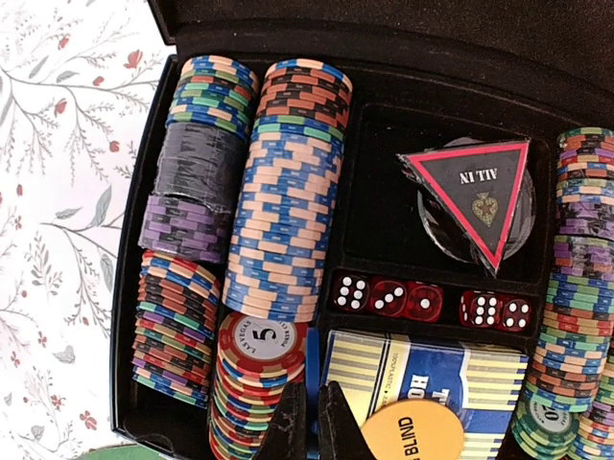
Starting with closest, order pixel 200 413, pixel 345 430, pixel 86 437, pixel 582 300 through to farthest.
pixel 345 430, pixel 582 300, pixel 200 413, pixel 86 437

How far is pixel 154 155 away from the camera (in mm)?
141

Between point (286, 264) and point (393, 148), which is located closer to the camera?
point (286, 264)

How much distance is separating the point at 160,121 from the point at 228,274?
8.3 cm

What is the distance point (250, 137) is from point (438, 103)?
0.279 ft

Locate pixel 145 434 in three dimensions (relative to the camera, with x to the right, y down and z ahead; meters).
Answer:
(-0.081, 0.102, 0.126)

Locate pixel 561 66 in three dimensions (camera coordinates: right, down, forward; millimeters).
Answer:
(113, -73, 104)

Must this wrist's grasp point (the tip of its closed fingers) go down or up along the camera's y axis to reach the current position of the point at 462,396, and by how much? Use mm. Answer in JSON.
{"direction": "down", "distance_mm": 20}

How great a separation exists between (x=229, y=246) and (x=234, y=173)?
3.0 centimetres

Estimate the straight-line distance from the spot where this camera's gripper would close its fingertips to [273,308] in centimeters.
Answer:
3.4

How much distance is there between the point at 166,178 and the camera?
0.12 meters

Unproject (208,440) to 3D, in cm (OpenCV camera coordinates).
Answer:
(-4.9, 10.3, 13.1)

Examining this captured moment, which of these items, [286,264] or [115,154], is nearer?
[286,264]

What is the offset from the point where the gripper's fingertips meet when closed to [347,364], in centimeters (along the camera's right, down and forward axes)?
(1.5, 0.4, 3.3)

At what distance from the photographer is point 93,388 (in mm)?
168

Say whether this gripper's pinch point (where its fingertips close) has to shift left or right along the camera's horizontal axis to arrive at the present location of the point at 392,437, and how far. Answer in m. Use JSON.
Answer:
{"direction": "right", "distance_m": 0.035}

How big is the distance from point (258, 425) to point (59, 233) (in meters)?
0.18

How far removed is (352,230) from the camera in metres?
0.15

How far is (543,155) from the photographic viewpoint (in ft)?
0.42

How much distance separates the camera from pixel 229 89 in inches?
5.01

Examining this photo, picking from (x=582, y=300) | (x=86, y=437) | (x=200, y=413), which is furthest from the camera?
(x=86, y=437)

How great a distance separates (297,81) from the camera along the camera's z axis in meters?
0.12

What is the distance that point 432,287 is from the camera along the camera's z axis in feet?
0.43

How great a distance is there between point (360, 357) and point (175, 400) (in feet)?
0.33

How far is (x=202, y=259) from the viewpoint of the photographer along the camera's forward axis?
0.408 feet

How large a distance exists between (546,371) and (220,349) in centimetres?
14.3

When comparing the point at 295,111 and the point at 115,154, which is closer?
the point at 295,111
